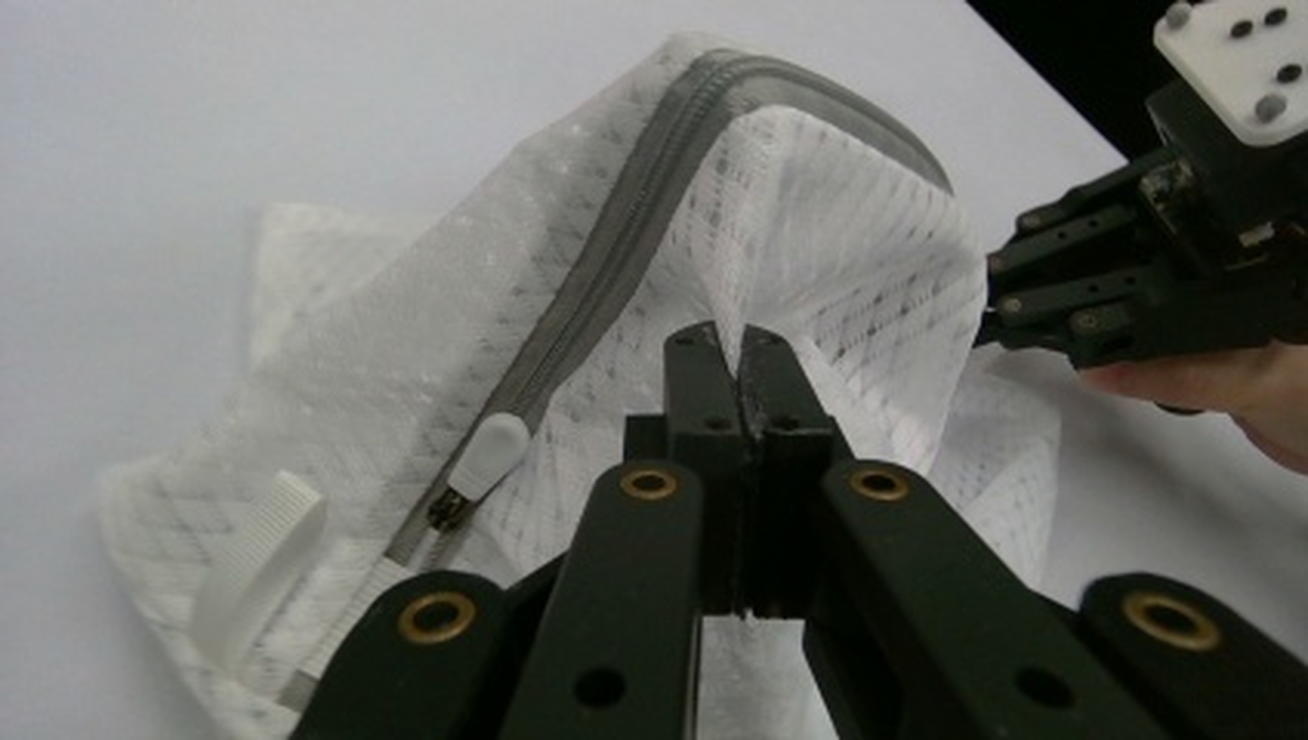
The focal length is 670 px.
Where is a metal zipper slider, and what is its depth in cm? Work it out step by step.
Position in the image: (492, 454)
Opposite edges: (442, 529), (518, 416)
Span in pixels = √((518 − 442)² + (529 − 416)²) = 136 px
True span ≈ 3.4 cm
Depth = focal length × true span / span in pixels = 670 × 3.4 / 136 = 16.8 cm
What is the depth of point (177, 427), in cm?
15.8
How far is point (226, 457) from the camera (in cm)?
15.3
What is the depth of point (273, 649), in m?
0.133
